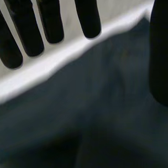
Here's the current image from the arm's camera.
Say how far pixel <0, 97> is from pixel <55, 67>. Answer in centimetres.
The straight-line distance between pixel <0, 97> and pixel <55, 67> is 16.5 cm.
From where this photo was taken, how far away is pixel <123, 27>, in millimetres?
Relative to the camera, pixel <123, 27> sits at a depth of 711 mm.
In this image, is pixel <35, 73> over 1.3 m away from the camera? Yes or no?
No
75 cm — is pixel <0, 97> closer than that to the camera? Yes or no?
Yes
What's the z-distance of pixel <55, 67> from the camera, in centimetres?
In this image, the depth of pixel <55, 67> is roughly 61.2 cm.
